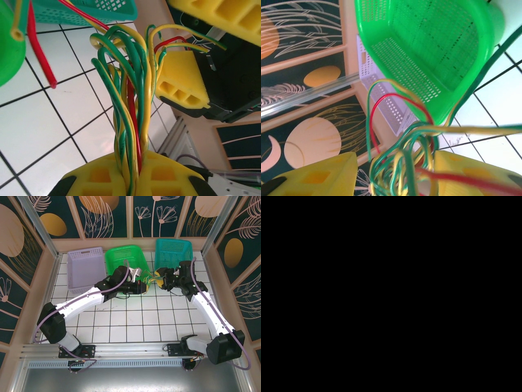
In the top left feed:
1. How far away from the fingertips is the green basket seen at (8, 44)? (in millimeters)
189 mm
